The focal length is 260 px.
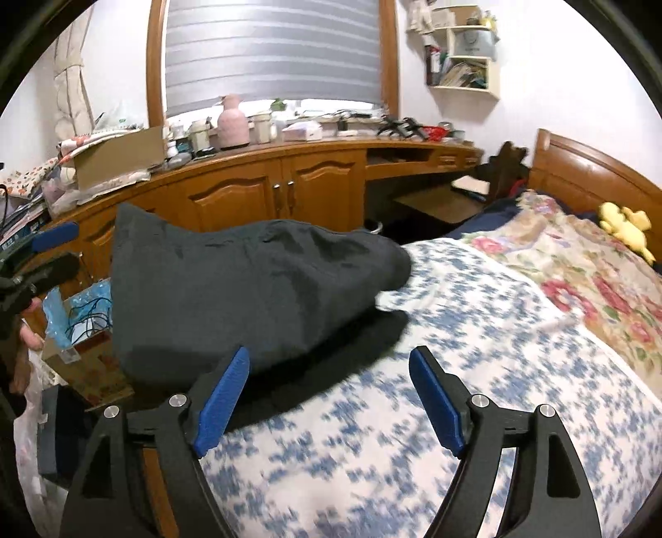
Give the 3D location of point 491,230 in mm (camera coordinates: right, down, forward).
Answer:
(526, -162, 711)

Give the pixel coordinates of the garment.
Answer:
(248, 289)

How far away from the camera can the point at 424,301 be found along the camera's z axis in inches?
16.14

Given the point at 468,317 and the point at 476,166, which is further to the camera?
the point at 476,166

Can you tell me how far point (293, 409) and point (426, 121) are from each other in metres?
2.031

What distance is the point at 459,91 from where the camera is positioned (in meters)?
1.301

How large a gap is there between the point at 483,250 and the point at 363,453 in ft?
1.886

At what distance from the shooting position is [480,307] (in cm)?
39.1

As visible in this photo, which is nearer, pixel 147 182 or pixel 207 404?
pixel 207 404

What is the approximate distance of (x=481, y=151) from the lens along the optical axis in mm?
1445

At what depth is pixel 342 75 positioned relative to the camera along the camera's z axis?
1.160 meters

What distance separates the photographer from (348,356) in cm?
30.9

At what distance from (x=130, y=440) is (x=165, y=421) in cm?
1.7

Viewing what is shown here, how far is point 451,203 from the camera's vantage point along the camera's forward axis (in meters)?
1.123

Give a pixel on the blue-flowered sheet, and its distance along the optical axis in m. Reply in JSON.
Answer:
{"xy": [496, 351], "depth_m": 0.309}

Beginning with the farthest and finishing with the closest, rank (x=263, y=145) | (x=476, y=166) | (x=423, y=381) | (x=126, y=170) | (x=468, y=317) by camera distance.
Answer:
(x=476, y=166) > (x=263, y=145) > (x=126, y=170) > (x=468, y=317) > (x=423, y=381)

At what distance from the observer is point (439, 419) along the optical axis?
77 mm

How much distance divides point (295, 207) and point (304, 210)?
0.125 feet

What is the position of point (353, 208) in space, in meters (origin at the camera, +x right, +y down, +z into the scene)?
(0.109, -0.305, 1.077)
